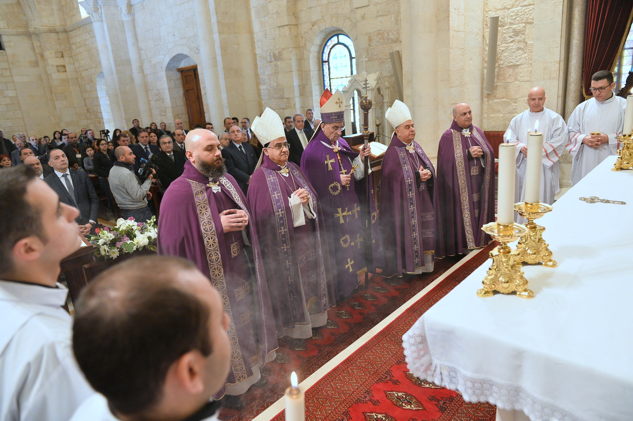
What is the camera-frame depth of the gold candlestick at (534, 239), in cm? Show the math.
Edge pixels: (540, 202), (543, 266)
Actual span across the view ~ 30.4 cm
Apparent span = sqrt((543 - 540)**2 + (266 - 202)**2) = 64 px
Focal length ~ 400 px
Distance from the camera = focal length * actual span / apparent span = 400 * 30.4 / 64 = 190.0 cm
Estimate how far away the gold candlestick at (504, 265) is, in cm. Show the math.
Edge pixels: (492, 222), (492, 295)
Actual span across the view ~ 30.9 cm
Apparent span = 295 - 222 = 73 px
Distance from the camera = focal length * actual span / apparent span = 400 * 30.9 / 73 = 169.3 cm
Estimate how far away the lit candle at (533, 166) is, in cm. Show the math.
Edge pixels: (536, 121), (531, 203)
Actual span across the view ~ 35.2 cm
Apparent span = sqrt((536 - 531)**2 + (203 - 121)**2) = 82 px
Distance from the camera = focal length * actual span / apparent span = 400 * 35.2 / 82 = 171.7 cm
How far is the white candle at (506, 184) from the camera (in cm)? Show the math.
Edge pixels: (507, 142), (505, 224)
Actual span across the view ~ 31.4 cm
Apparent span = sqrt((507 - 505)**2 + (224 - 142)**2) = 82 px
Distance from the camera = focal length * actual span / apparent span = 400 * 31.4 / 82 = 153.2 cm
